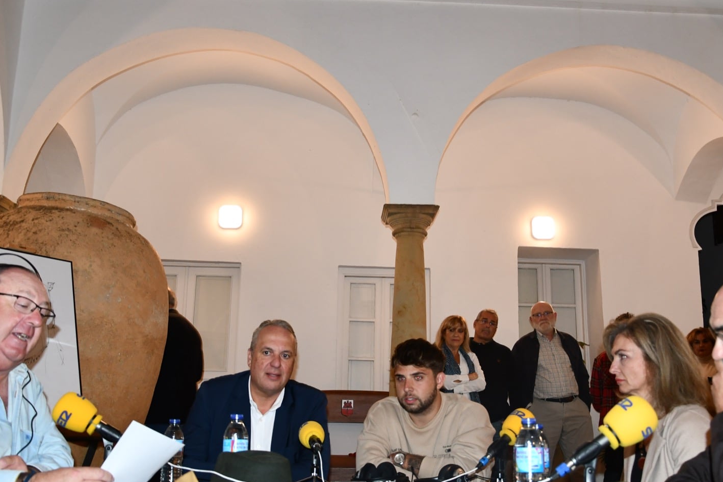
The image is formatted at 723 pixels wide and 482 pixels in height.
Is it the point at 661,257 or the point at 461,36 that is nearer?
the point at 461,36

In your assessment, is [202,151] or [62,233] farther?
[202,151]

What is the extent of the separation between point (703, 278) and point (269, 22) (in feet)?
28.1

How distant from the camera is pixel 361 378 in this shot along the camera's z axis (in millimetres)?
7629

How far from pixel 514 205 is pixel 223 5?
3.75 m

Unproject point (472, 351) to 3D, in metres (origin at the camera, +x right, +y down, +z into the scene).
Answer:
(0.89, 0.88, 5.85)

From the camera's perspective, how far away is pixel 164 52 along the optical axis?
19.7 feet

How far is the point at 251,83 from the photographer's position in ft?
26.6

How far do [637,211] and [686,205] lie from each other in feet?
1.88

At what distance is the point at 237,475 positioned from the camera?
1833mm

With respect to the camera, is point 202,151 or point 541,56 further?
point 202,151

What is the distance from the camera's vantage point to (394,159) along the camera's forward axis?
562 centimetres

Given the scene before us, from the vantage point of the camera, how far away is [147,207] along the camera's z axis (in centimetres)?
778

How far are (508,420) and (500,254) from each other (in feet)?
18.6

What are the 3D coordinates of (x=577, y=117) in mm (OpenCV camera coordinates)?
(2395, -1366, 8175)

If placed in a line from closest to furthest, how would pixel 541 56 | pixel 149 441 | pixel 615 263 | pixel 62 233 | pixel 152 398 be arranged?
1. pixel 149 441
2. pixel 62 233
3. pixel 152 398
4. pixel 541 56
5. pixel 615 263

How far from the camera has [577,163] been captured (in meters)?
8.11

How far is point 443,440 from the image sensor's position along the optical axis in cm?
311

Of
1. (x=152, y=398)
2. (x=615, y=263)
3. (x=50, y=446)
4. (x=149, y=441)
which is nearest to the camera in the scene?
(x=149, y=441)

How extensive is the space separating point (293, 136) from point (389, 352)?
2.53 metres

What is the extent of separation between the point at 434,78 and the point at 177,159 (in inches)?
133

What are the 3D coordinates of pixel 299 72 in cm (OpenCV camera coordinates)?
(-60, -164, 731)

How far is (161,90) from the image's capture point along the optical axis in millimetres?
8019
